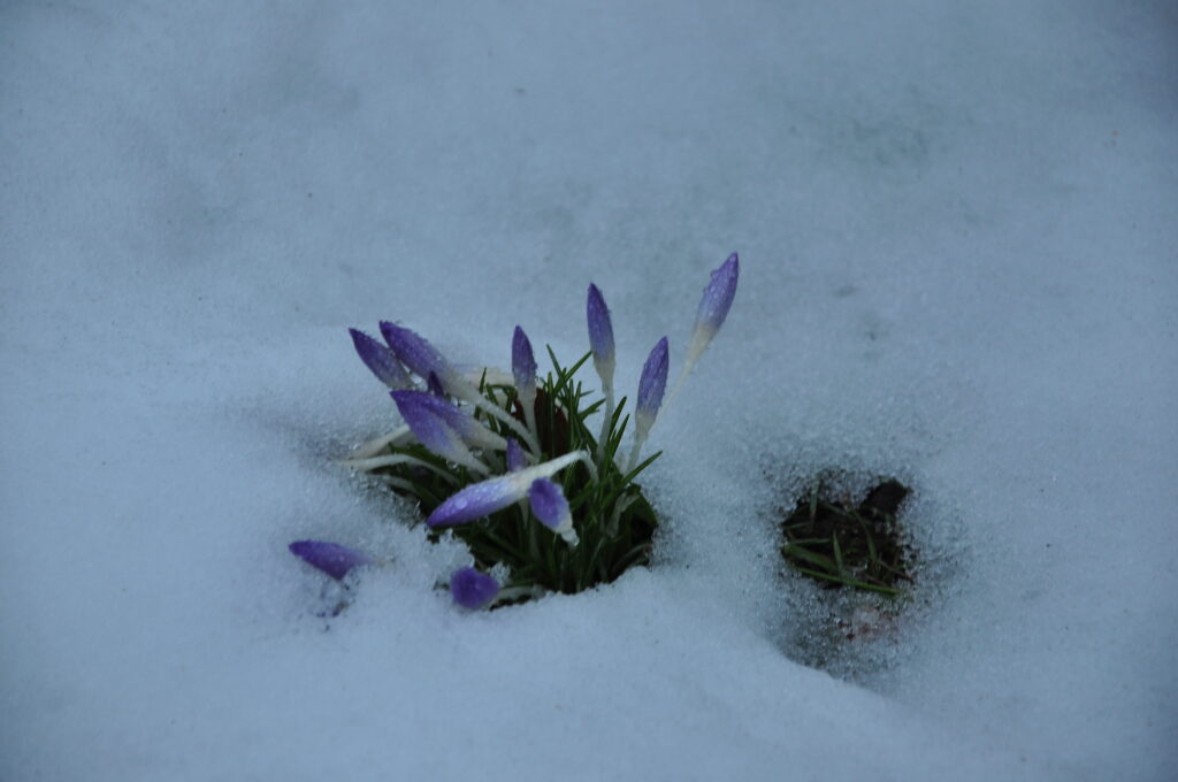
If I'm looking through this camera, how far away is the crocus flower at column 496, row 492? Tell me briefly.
The crocus flower at column 496, row 492 sits about 51.0 cm away.

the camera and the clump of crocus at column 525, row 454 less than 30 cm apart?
Nope

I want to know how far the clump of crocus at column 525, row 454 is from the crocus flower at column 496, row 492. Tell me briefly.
Estimated: 2.6 cm.

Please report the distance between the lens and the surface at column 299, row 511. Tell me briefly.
It's about 55.8 cm away.

